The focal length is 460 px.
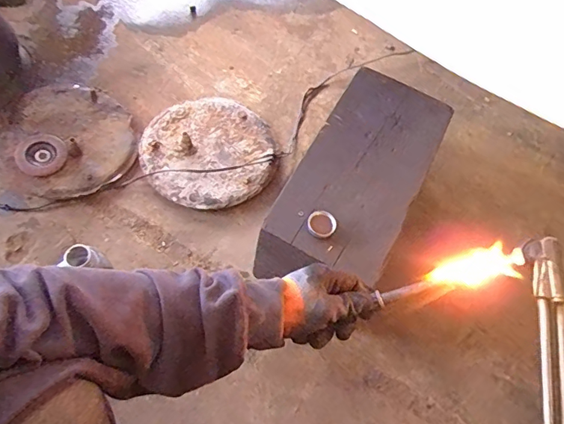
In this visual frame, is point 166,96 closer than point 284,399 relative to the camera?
No

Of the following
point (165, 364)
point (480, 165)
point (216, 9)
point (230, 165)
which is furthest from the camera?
point (216, 9)

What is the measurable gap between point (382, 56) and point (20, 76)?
912mm

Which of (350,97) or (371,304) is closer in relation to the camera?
(371,304)

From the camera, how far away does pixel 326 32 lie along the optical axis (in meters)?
1.271

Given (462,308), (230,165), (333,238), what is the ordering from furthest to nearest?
1. (230,165)
2. (462,308)
3. (333,238)

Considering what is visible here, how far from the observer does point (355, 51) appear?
1.246m

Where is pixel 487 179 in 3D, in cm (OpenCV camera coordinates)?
(47.8, -7.7, 108.1)

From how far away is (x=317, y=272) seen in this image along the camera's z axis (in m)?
0.515

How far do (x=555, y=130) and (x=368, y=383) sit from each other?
827 mm

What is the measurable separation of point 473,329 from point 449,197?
290 mm

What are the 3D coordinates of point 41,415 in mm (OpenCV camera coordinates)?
(-175, 148, 326)

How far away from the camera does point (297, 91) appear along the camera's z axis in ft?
3.777

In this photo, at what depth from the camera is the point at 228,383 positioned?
2.586 feet

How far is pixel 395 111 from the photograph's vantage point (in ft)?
2.830

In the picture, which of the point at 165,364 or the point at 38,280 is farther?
the point at 165,364

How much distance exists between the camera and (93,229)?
0.910 metres

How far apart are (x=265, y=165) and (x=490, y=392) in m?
0.609

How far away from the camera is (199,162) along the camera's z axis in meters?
0.983

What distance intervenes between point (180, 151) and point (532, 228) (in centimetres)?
78.7

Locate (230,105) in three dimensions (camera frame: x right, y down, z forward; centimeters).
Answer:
(-12.4, -25.8, 108.9)

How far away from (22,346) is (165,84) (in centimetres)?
91.6

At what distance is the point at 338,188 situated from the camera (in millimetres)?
765
